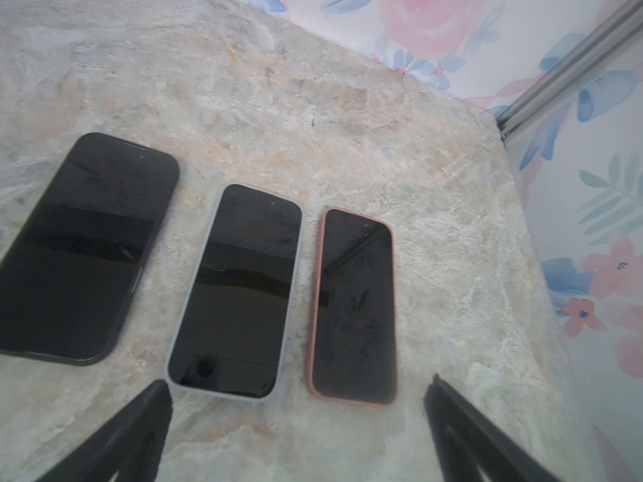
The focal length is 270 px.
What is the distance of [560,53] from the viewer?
0.429 metres

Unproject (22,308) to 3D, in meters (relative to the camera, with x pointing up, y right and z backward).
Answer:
(-0.038, -0.180, -0.147)

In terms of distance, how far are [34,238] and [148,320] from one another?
0.088m

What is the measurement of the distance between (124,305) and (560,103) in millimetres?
624

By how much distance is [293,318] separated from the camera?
215mm

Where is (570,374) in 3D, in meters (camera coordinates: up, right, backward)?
(-0.131, 0.258, -0.305)

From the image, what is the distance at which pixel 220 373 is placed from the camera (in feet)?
0.560

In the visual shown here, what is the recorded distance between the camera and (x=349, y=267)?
9.38 inches

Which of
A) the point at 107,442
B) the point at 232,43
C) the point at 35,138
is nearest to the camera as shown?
the point at 107,442

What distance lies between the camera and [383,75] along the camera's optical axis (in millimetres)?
400

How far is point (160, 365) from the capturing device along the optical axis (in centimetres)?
16.9

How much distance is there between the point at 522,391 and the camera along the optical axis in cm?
27.2

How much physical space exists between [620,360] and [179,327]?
1.508ft

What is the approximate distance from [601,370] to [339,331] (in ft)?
1.114

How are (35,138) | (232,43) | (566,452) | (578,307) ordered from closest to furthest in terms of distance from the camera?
(35,138) → (566,452) → (232,43) → (578,307)

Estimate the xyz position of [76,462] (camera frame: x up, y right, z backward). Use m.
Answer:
(-0.048, -0.057, -0.058)

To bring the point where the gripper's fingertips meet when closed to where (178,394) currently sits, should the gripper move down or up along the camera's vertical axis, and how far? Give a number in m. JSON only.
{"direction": "down", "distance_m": 0.042}

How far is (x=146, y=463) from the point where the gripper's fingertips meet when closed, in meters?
0.048

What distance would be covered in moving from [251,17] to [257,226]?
11.24 inches

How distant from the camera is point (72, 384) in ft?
0.486

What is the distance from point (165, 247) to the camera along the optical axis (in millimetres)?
199

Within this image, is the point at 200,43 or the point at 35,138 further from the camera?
the point at 200,43

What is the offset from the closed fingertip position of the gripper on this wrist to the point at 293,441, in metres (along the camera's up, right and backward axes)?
(-0.076, -0.011, -0.088)

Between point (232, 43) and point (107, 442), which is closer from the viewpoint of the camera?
point (107, 442)

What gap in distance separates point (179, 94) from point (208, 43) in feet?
0.276

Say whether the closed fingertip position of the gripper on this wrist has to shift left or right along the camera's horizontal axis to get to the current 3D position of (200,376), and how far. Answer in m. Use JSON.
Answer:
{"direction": "left", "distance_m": 0.068}
